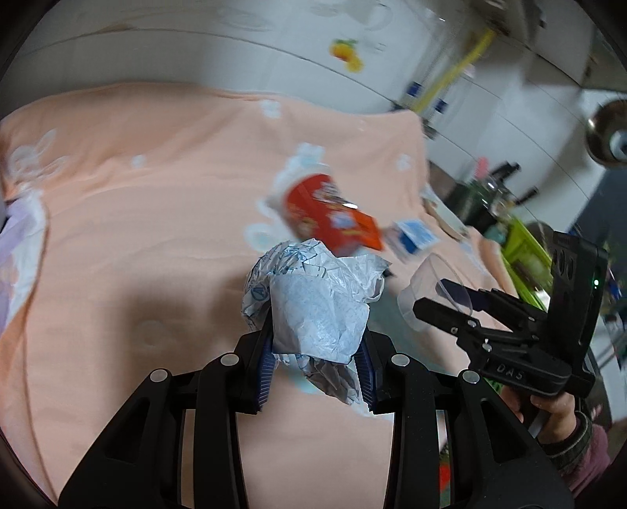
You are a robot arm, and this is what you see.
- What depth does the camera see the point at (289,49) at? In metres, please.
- About 0.291 metres.
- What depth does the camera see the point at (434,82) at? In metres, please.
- About 0.487 metres.
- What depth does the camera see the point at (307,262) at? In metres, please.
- About 0.109 metres.
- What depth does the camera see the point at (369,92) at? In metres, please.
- About 0.454 metres.
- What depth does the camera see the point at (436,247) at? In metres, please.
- About 0.484 metres.
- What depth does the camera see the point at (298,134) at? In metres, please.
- About 0.404 metres.
